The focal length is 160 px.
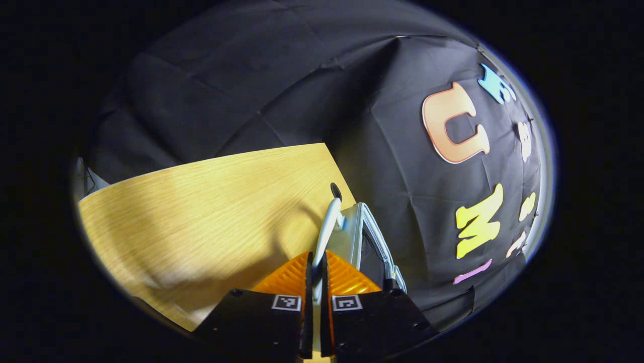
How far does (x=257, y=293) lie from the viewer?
2.47 inches

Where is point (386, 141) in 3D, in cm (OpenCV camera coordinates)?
(19.5, -14.6, 43.6)

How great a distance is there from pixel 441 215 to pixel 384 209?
0.225 metres

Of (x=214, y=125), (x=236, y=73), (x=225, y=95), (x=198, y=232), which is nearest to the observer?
(x=198, y=232)

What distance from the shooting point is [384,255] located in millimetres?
281

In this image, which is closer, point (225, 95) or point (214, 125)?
point (225, 95)

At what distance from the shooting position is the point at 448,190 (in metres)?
0.422

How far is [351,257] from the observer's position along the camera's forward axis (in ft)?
0.481

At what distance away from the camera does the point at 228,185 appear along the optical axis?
0.461ft

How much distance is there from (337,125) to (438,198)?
1.433 feet

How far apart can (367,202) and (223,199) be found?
468 millimetres

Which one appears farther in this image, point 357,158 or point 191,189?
point 357,158

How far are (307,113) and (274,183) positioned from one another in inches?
14.89

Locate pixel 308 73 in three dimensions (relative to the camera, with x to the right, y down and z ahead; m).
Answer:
(-0.036, -0.379, 0.378)

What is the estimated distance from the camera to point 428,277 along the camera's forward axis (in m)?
0.529

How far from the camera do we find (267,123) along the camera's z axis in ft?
1.667

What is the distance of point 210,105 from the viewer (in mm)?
364

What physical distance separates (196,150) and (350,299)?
71.3 cm

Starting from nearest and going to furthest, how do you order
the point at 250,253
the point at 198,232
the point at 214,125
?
the point at 198,232, the point at 250,253, the point at 214,125

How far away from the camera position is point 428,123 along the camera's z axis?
384 mm

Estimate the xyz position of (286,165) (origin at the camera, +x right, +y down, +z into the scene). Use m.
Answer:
(-0.055, -0.036, 0.255)

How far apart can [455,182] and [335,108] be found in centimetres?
49.0

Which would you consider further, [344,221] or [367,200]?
[367,200]
